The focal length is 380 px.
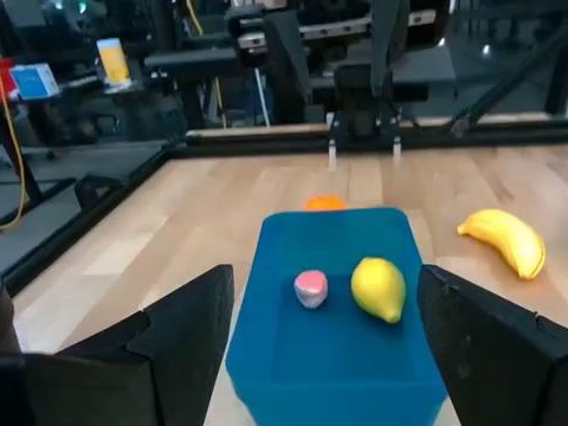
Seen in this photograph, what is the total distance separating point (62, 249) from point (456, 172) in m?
0.538

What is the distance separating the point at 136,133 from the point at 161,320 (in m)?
4.050

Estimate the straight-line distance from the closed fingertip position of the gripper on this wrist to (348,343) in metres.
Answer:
0.207

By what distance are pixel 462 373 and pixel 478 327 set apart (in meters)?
0.014

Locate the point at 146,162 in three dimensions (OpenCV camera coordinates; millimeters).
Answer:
(-240, -88, 675)

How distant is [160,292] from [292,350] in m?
0.159

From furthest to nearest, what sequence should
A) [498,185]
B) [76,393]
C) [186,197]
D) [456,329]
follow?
[186,197] > [498,185] > [456,329] > [76,393]

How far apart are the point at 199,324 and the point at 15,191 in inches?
147.30

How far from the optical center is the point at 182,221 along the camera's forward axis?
0.508m

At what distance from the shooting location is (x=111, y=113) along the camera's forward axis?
12.230 feet

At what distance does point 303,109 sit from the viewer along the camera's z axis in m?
1.002

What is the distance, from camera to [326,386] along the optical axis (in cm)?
19.0

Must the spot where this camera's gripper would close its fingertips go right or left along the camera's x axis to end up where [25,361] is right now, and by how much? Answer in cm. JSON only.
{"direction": "left", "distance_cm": 3.6}

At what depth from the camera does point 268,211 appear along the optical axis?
0.509 metres

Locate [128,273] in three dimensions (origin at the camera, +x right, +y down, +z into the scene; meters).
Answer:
(-0.168, 0.066, 0.416)

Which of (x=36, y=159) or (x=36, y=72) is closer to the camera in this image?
(x=36, y=72)

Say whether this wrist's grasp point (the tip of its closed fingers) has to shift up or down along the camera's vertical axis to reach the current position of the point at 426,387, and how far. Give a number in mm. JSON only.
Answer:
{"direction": "down", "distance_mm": 66}

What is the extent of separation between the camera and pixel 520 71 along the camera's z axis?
56.4 cm

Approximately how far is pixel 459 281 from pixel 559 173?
54.6 centimetres

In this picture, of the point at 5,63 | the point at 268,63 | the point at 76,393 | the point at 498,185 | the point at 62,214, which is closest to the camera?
the point at 76,393

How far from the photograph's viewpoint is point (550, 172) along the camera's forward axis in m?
0.521

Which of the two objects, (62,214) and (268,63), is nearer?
(268,63)

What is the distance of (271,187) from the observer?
1.880ft

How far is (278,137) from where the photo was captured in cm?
73.2

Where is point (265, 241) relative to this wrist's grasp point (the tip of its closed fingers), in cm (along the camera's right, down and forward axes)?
(-2.9, 0.5, 23.0)

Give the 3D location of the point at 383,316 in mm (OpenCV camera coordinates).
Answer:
(79, 81, 298)

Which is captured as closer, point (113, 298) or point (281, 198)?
point (113, 298)
